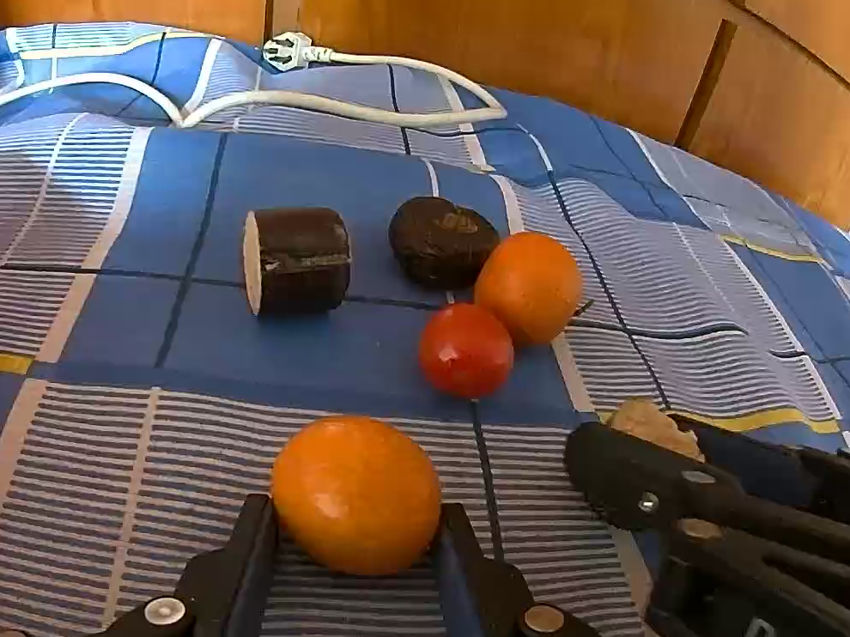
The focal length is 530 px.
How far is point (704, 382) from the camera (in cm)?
17.8
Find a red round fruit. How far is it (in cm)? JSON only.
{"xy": [464, 348], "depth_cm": 14.4}
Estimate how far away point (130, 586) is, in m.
0.101
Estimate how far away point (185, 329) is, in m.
0.157
